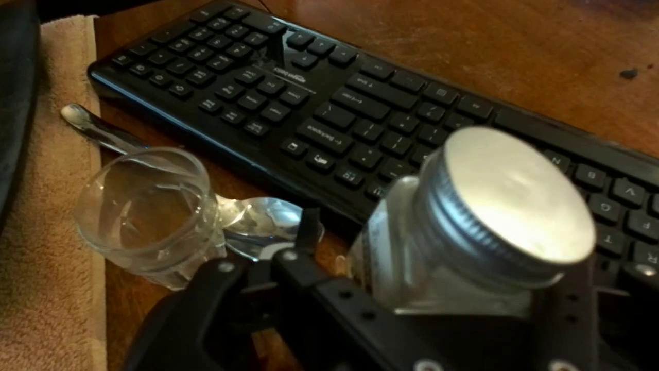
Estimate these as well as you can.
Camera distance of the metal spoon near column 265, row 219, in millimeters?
Approximately 192 millimeters.
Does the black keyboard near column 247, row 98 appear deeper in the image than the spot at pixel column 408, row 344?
Yes.
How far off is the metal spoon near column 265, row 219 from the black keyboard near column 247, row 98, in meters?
Approximately 0.09 meters.
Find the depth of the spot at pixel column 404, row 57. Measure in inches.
Approximately 12 inches.
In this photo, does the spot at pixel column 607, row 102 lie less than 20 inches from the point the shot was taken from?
Yes.
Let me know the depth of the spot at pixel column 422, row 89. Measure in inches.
Approximately 10 inches.
